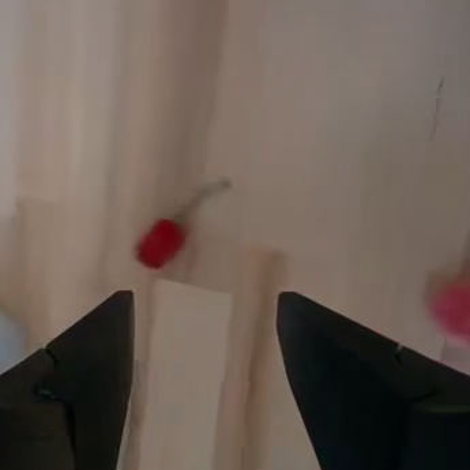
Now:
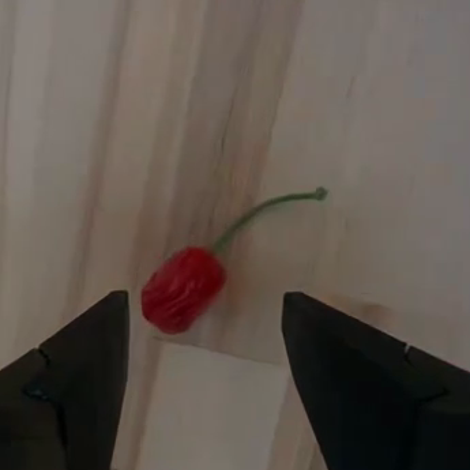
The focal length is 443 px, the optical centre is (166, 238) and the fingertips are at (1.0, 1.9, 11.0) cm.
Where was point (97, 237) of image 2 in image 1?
[114, 216]
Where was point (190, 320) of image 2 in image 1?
[167, 261]
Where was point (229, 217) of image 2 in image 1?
[187, 199]
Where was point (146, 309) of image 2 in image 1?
[141, 256]
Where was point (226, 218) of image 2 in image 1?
[185, 200]
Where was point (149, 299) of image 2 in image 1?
[138, 249]
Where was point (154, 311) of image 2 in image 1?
[146, 257]
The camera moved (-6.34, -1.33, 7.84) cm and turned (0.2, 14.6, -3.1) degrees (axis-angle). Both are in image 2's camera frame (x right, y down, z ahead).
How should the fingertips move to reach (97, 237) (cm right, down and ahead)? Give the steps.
Same point in image 1: (114, 216)
Lens distortion: small
Corrected for the turn = (114, 216) rotated by (-0.2, -14.6, 3.1) degrees = (-5, 210)
Disparity in x = -5 - 97 = -102 px
Pixels from centre = -5 - 166 = -171 px
Depth = (focal length · move right - pixels from centre · move ahead) / disparity = (443 · (-6.34) - (-171) · 7.84) / (-102) = (-2808.62 - (-1340.64)) / (-102) = -1467.98 / (-102) = 14.4 cm
Right of the camera = (x - centre x) · depth / focal length = (97 - 166) · 14.4 / 443 = -2.2 cm
Down from the camera = (y - centre y) · depth / focal length = (237 - 238) · 14.4 / 443 = 0.0 cm
From the fingertips = (right, down, depth) - fingertips = (-2.2, 0.0, 14.4) - (1.0, 1.9, 11.0) = (-3.2, -1.9, 3.4) cm
Would closing now pinch that exact spot? no
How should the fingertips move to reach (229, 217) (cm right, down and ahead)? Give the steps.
Same point in image 1: (187, 199)
Lens distortion: small
Corrected for the turn = (187, 199) rotated by (-0.2, -14.6, 3.1) degrees = (75, 198)
Disparity in x = 75 - 229 = -154 px
Pixels from centre = 75 - 166 = -91 px
Depth = (focal length · move right - pixels from centre · move ahead) / disparity = (443 · (-6.34) - (-91) · 7.84) / (-154) = (-2808.62 - (-713.44)) / (-154) = -2095.18 / (-154) = 13.6 cm
Right of the camera = (x - centre x) · depth / focal length = (229 - 166) · 13.6 / 443 = 1.9 cm
Down from the camera = (y - centre y) · depth / focal length = (217 - 238) · 13.6 / 443 = -0.6 cm
From the fingertips = (right, down, depth) - fingertips = (1.9, -0.6, 13.6) - (1.0, 1.9, 11.0) = (0.9, -2.5, 2.6) cm
Would closing now pinch that exact spot? no
